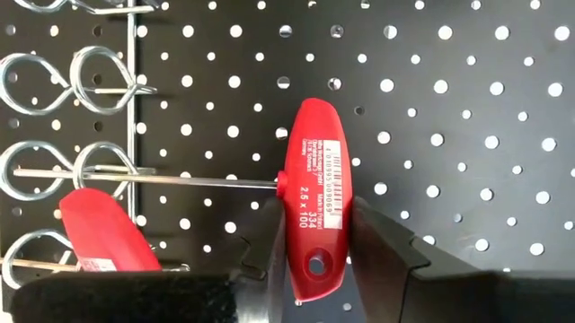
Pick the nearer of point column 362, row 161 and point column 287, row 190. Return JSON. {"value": "point column 287, row 190"}
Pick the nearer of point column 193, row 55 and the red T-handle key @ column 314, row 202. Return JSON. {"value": "red T-handle key @ column 314, row 202"}
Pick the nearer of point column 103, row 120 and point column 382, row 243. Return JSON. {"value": "point column 382, row 243"}
